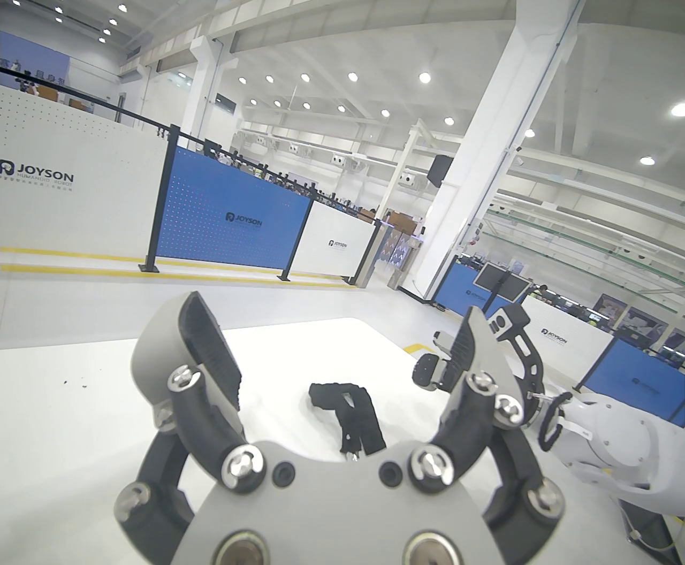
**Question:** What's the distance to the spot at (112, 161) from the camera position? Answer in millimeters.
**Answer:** 1684

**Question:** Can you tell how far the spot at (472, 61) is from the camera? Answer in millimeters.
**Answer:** 5141

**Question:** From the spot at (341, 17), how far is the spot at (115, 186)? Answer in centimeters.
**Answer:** 732.5

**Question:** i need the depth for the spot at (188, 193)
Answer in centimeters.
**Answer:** 212.4

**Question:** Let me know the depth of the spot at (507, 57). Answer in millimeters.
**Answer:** 3682

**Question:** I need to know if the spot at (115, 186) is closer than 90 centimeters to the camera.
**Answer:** no

